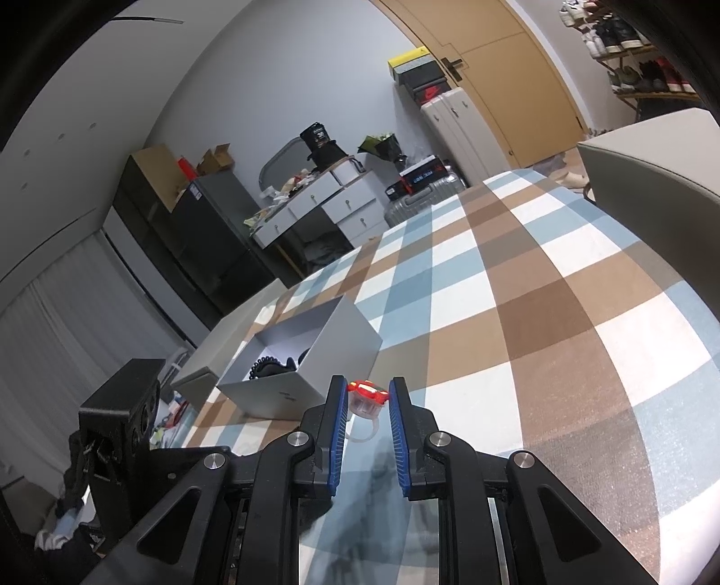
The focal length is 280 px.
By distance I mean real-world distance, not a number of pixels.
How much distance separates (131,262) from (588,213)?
3.727 m

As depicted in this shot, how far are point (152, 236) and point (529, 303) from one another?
10.235 feet

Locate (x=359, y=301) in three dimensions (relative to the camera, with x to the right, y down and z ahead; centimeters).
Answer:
(-1.2, -1.7, 40.1)

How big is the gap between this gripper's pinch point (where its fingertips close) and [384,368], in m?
0.116

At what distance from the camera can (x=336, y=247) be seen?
6.794 ft

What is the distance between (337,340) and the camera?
23.0 cm

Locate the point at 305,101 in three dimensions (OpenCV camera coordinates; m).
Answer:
(-0.486, -1.626, 1.642)

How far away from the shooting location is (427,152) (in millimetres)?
1506

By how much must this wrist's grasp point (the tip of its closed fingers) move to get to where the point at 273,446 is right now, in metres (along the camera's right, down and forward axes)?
(-0.030, 0.003, -0.056)

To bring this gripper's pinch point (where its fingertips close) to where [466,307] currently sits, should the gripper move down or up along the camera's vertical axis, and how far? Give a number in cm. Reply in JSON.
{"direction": "up", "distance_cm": 4.2}

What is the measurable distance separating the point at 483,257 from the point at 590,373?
0.191m

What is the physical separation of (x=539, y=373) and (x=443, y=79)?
1.749 meters

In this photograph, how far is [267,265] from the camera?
2069 millimetres

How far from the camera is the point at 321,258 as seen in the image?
208.9 centimetres

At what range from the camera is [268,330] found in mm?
342

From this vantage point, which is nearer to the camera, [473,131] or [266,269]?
[473,131]

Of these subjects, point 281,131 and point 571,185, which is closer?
point 571,185

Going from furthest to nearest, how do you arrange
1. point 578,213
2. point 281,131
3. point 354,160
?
point 281,131
point 354,160
point 578,213

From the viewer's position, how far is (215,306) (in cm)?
250.2

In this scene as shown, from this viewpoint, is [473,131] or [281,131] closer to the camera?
[473,131]

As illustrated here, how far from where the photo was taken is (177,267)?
2297mm

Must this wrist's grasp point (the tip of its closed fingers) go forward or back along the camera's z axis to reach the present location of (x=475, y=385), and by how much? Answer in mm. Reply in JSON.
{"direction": "forward", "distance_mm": 39}

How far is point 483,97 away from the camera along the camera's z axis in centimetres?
141.6

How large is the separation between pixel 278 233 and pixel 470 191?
5.445 ft

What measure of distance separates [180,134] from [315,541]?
10.356 feet

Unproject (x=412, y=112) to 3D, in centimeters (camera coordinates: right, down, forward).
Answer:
(31.7, -144.6, 160.0)

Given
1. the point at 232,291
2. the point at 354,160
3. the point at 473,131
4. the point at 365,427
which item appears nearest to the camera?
the point at 365,427
